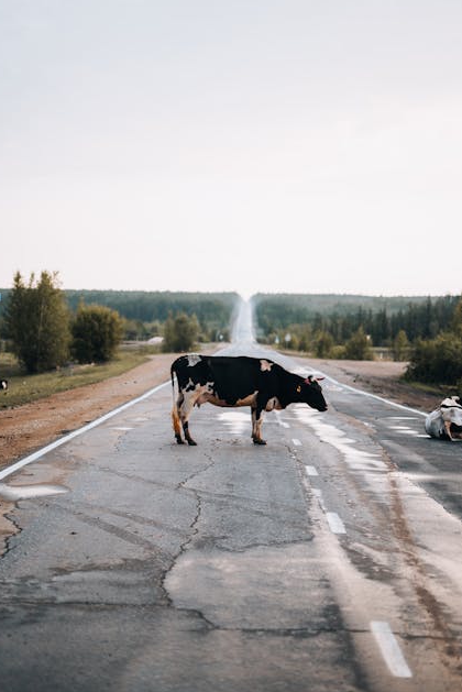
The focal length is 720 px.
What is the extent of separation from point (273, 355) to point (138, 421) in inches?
1903

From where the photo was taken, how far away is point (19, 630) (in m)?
5.09

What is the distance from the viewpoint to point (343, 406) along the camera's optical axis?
23.8 meters

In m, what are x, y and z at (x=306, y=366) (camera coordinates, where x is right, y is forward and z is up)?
(5.32, 50.65, -1.48)

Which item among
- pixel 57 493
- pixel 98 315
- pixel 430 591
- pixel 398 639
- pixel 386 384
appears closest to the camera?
pixel 398 639

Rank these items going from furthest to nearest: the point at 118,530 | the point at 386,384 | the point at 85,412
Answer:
the point at 386,384 → the point at 85,412 → the point at 118,530

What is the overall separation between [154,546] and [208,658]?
2600 millimetres

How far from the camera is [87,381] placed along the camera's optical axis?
38.1m

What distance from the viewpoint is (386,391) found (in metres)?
32.7

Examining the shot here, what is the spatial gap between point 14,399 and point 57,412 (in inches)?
192

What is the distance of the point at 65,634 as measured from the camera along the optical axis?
505cm

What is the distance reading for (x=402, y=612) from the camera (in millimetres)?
5506

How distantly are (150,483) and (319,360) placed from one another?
60.0 metres

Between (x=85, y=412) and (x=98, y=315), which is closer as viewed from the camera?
(x=85, y=412)

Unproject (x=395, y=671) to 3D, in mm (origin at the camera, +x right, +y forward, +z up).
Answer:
(1022, 4491, -2023)

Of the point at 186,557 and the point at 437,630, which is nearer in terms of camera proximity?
the point at 437,630

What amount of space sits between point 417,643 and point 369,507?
4129mm

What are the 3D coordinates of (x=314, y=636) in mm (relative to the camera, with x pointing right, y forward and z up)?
(577, 5022, -2015)

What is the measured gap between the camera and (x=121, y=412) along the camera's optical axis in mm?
21148

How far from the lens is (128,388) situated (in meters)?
31.5

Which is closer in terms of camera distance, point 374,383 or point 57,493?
point 57,493

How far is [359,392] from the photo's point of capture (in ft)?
102

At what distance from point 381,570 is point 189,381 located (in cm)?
778
